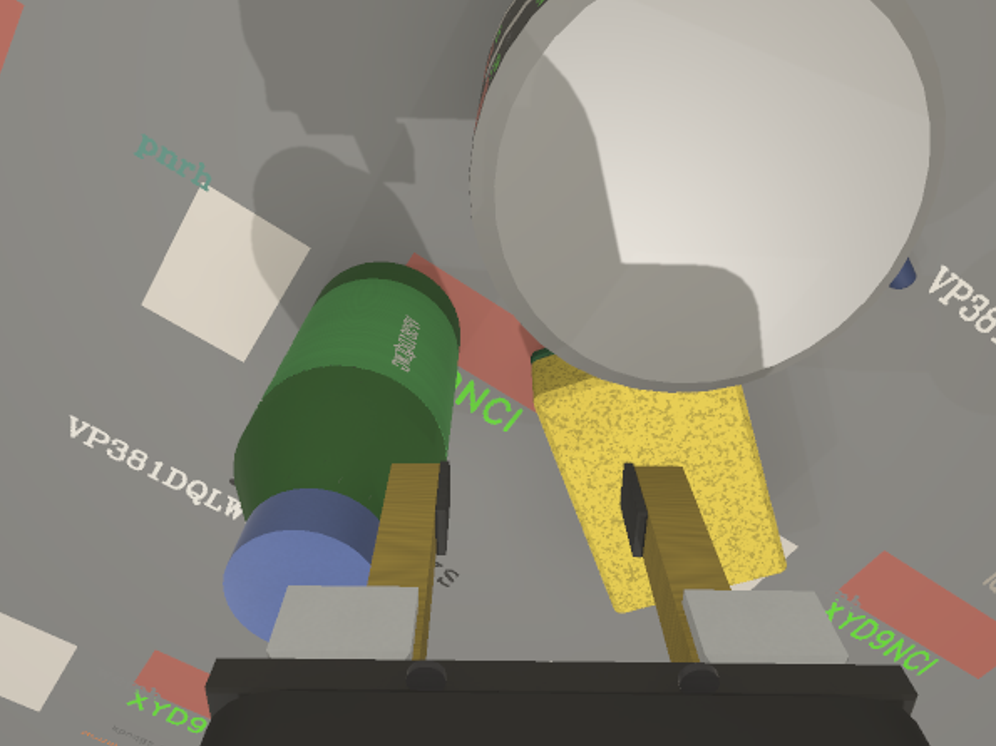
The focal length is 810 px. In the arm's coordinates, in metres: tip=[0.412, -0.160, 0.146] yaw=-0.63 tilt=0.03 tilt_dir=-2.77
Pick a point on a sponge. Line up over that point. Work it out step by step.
Sponge: pixel (657, 435)
Spot straight below the gripper: (524, 289)
Error right in the picture ≈ 0.039 m
Error up in the picture ≈ -0.031 m
Picture right, in the arm's axes = (cos(yaw), sin(yaw)) = (cos(-0.63), sin(-0.63)) = (0.808, -0.589)
Picture up, in the arm's axes = (-sin(yaw), cos(yaw)) = (0.589, 0.808)
Move = error right · picture right + error up · picture up = 0.039 · (0.808, -0.589) + (-0.031) · (0.589, 0.808) = (0.013, -0.048) m
Target = tip + move = (0.412, -0.160) + (0.013, -0.048) = (0.425, -0.208) m
Distance to move = √(0.013² + (-0.048)²) = 0.050 m
Already lined up (within 0.02 m)? 0.050 ≥ 0.02, so no
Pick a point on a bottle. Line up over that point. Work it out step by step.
Bottle: pixel (340, 434)
Spot straight below the gripper: (524, 289)
Error right in the picture ≈ -0.040 m
Error up in the picture ≈ 0.004 m
Picture right, in the arm's axes = (cos(yaw), sin(yaw)) = (cos(-0.63), sin(-0.63)) = (0.808, -0.589)
Picture up, in the arm's axes = (-sin(yaw), cos(yaw)) = (0.589, 0.808)
Move = error right · picture right + error up · picture up = -0.040 · (0.808, -0.589) + 0.004 · (0.589, 0.808) = (-0.030, 0.027) m
Target = tip + move = (0.412, -0.160) + (-0.030, 0.027) = (0.382, -0.133) m
Distance to move = √((-0.030)² + 0.027²) = 0.040 m
Already lined up (within 0.02 m)? 0.040 ≥ 0.02, so no
